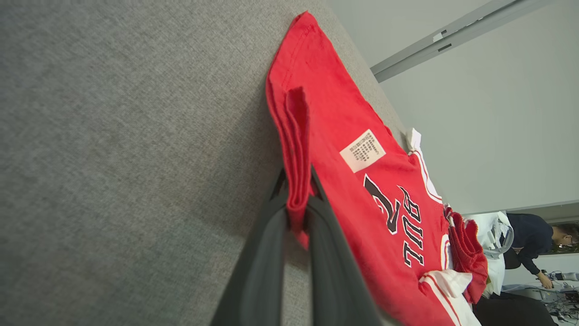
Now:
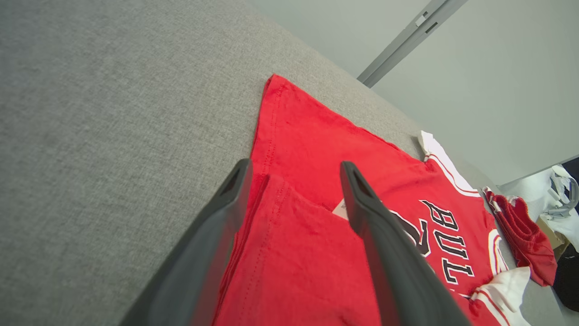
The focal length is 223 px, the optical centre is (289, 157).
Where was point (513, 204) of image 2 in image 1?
[465, 224]
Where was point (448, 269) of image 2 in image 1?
[406, 252]
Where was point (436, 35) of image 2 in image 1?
[446, 57]
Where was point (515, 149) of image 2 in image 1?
[475, 186]
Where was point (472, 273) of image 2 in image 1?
[423, 263]
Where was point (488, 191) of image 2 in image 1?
[448, 207]
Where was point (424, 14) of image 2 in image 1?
[442, 32]
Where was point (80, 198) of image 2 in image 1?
[80, 25]
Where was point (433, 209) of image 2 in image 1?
[406, 197]
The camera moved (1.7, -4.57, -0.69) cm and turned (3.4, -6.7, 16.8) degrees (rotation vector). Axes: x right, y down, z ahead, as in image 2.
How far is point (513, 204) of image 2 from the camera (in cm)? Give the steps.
Same point in image 1: (465, 224)
Lens distortion: too large to triangulate
Estimated depth ≈ 39.6 cm
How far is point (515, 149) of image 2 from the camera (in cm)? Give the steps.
Same point in image 1: (475, 186)
Lens distortion: too large to triangulate
Estimated depth ≈ 87.2 cm
